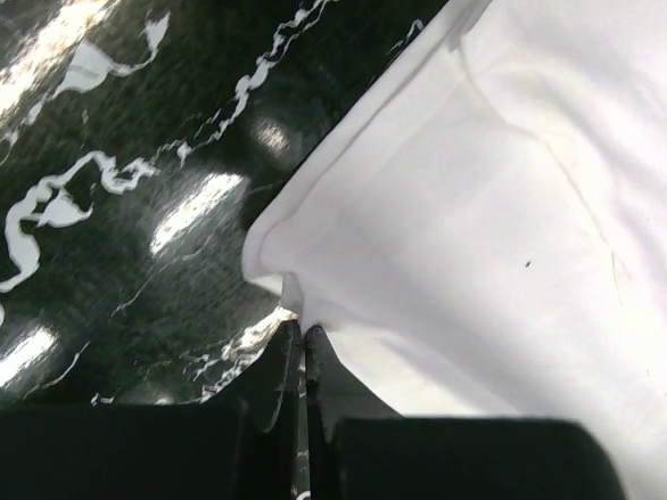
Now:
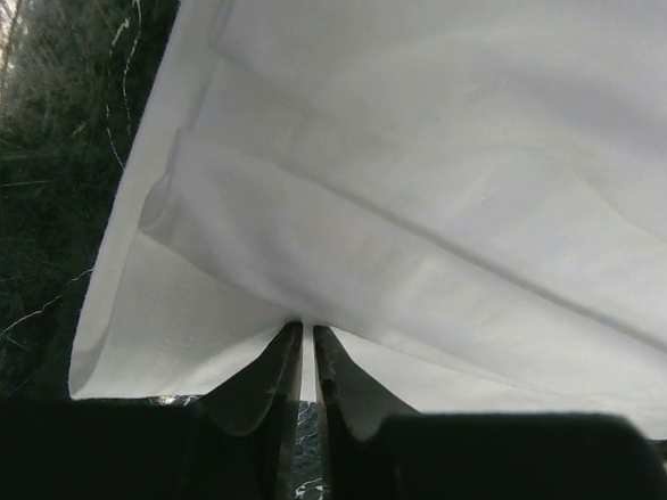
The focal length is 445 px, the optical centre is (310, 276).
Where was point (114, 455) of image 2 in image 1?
on the gripper
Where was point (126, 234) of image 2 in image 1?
[346, 147]
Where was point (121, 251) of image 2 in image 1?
[338, 156]
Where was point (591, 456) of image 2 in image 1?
on the gripper
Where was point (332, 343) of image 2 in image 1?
on the gripper
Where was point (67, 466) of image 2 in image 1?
on the gripper
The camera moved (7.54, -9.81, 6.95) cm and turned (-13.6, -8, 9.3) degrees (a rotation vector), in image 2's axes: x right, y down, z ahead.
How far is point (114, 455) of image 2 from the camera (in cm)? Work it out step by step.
In image 1: it moves with the camera, so can't triangulate
Depth by eye ≈ 3.2 cm
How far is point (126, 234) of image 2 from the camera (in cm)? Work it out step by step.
In image 1: (346, 147)
Lens distortion: small
Corrected for the turn = (346, 147) rotated by (13.6, 8, -9.3) degrees = (383, 8)
Parallax in x = 383 - 126 = 257 px
Pixels from centre = 383 - 310 = 73 px
Depth = (focal length × move right - pixels from centre × move ahead) / parallax = (445 × 7.54 - 73 × 6.95) / 257 = (3355.3 - 507.35) / 257 = 2847.95 / 257 = 11.1 cm
